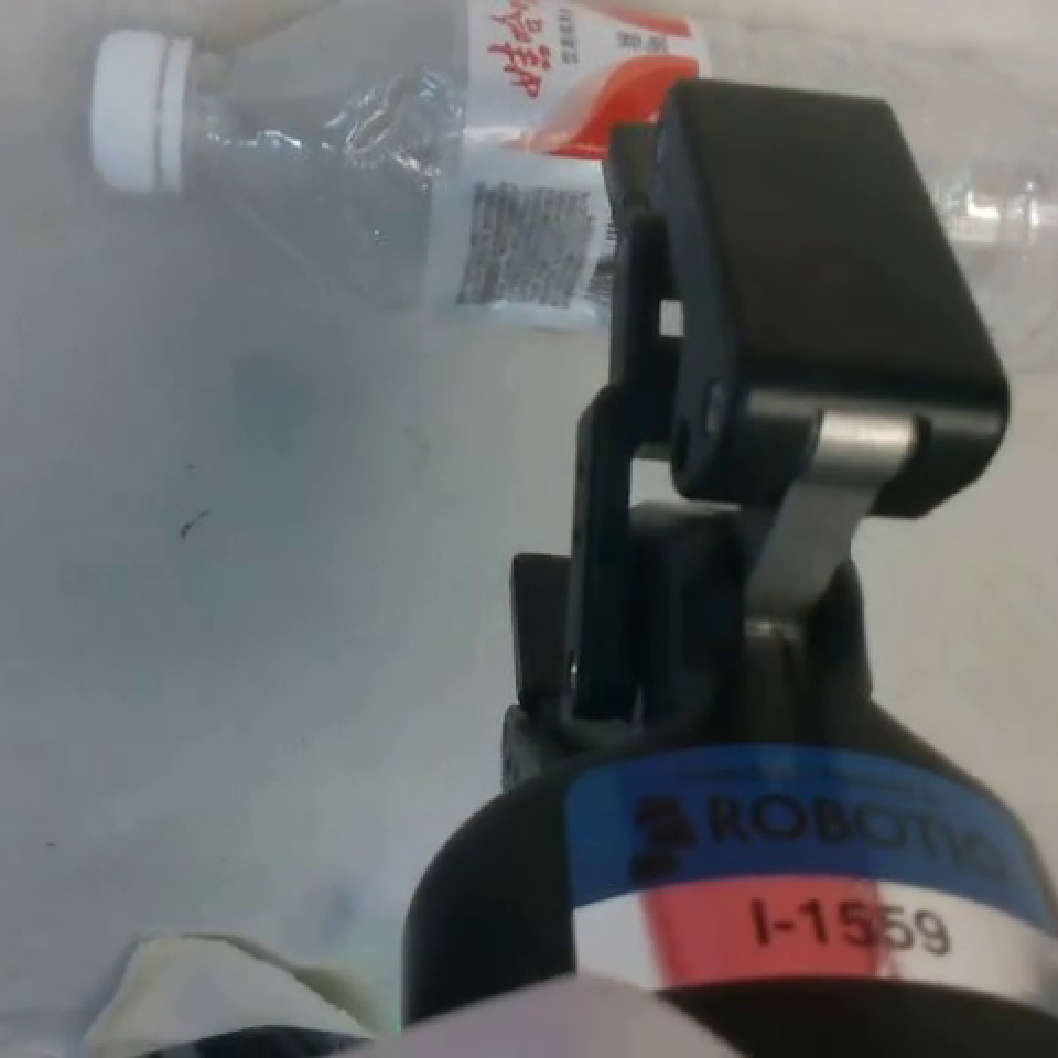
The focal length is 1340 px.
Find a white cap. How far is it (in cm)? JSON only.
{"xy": [144, 67], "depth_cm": 26.8}
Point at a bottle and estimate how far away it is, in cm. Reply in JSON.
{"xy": [413, 148], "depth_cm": 26.0}
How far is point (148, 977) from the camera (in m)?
0.643
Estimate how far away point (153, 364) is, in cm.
37.1
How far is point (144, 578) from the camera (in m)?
0.439
